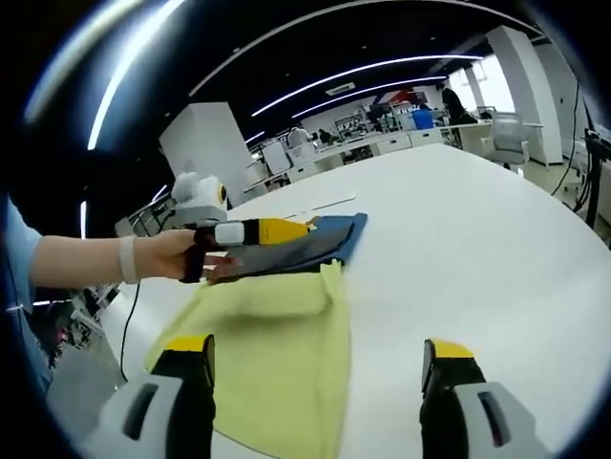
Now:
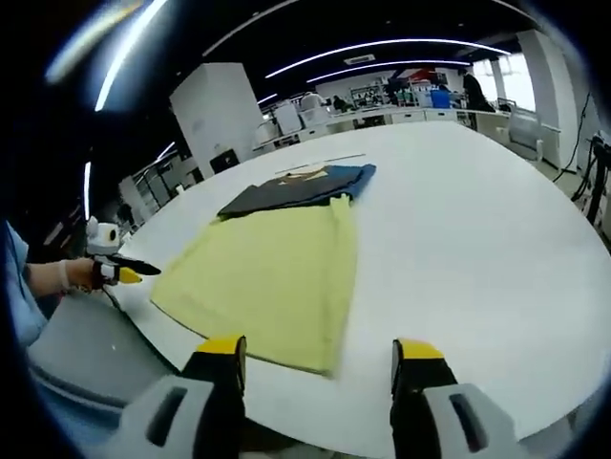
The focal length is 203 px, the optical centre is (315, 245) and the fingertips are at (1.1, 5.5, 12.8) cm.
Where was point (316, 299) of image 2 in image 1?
[310, 385]
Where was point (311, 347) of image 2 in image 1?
[308, 440]
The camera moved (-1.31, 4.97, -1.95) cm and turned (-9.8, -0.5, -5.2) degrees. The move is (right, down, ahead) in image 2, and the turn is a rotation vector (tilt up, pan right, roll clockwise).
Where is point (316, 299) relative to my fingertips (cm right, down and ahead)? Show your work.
Match in image 1: (310, 385)
Lens distortion: too large to triangulate
Depth by eye ≈ 17.0 cm
Right of the camera ≈ 0.1 cm
Down from the camera ≈ 4.7 cm
Offset = (right, down, depth) - fingertips = (0.1, 4.7, 17.0) - (1.1, 5.5, 12.8) = (-1.0, -0.8, 4.2) cm
Between the fingers? no
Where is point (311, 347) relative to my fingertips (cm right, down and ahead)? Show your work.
Match in image 1: (308, 440)
Lens distortion: too large to triangulate
Depth by eye ≈ 13.5 cm
Right of the camera ≈ -0.2 cm
Down from the camera ≈ 7.5 cm
Offset = (right, down, depth) - fingertips = (-0.2, 7.5, 13.5) - (1.1, 5.5, 12.8) = (-1.3, 2.0, 0.7) cm
Between the fingers? no
